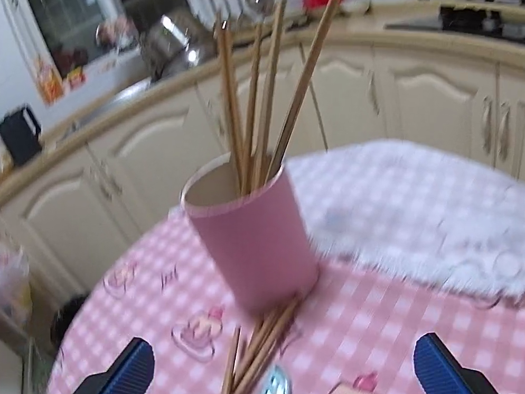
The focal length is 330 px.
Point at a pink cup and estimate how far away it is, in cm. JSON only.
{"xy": [256, 241], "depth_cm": 22.1}
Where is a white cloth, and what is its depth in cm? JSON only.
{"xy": [406, 210], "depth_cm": 31.1}
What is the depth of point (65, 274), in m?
1.091
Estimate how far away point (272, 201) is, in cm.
21.2
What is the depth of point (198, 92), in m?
1.024
